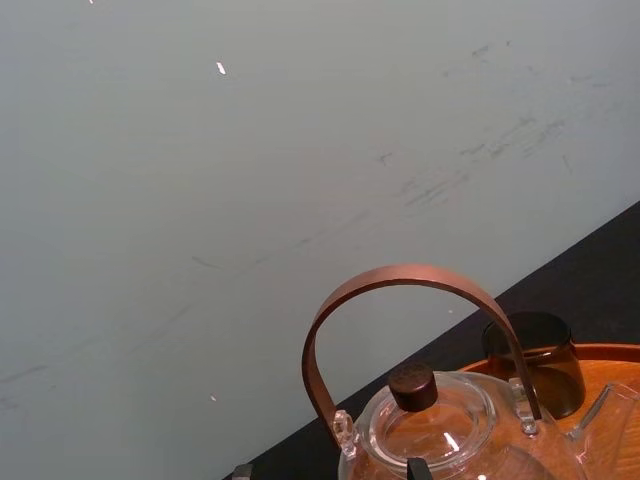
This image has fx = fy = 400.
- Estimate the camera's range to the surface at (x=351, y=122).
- roughly 16.1 inches
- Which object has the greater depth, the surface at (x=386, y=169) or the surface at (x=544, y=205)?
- the surface at (x=544, y=205)
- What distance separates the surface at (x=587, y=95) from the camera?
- roughly 19.4 inches
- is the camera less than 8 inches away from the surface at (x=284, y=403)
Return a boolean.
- false
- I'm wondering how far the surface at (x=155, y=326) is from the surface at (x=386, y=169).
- roughly 11.5 inches
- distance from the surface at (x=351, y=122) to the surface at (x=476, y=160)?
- roughly 6.4 inches
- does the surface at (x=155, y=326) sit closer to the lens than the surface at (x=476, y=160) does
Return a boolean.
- true
